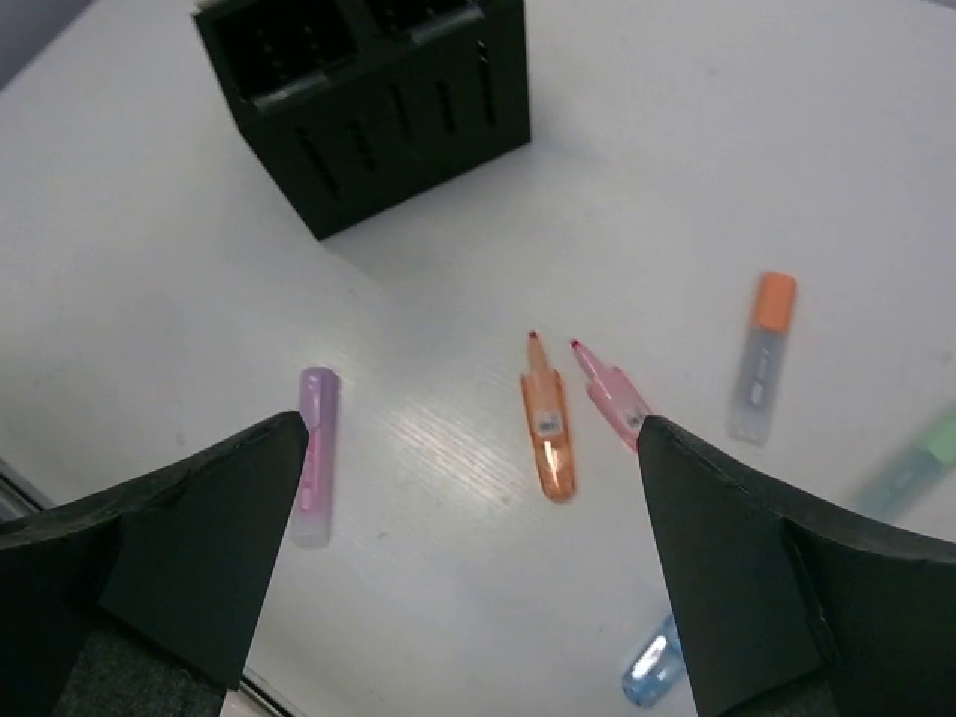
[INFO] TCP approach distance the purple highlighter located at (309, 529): 0.074 m
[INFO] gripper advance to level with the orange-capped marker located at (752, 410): 0.136 m
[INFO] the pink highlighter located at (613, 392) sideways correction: Right: 0.084 m
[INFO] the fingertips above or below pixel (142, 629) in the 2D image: Above
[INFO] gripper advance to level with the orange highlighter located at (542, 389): 0.150 m
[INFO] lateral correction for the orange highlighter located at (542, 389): Right: 0.039 m
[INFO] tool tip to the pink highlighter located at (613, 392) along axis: 0.146 m
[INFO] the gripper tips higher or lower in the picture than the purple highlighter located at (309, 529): Higher
